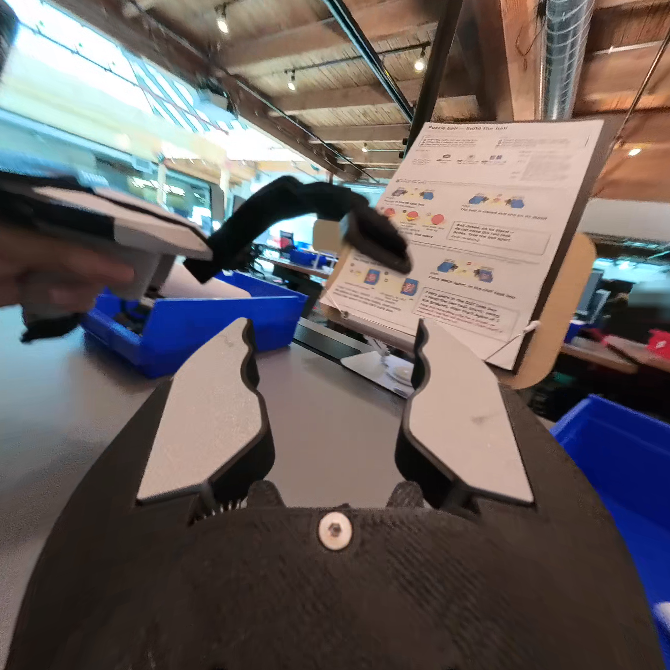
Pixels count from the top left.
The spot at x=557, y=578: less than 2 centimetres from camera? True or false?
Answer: false
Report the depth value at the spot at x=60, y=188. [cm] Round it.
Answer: Approximately 18 centimetres.
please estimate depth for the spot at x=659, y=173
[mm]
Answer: 4451 millimetres from the camera.
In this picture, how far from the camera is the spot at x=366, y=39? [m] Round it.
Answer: Maybe 2.98 metres.
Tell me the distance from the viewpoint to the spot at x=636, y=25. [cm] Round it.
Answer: Depth: 261 centimetres.
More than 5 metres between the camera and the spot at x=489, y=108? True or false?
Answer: false
